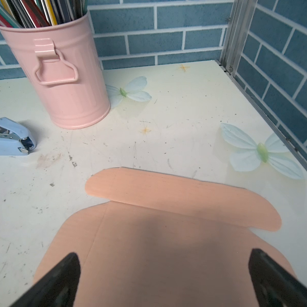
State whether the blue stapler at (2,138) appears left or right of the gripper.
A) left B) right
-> A
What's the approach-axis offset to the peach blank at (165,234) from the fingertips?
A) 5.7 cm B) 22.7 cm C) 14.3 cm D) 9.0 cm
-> A
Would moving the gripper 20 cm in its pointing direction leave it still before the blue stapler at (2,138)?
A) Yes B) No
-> B
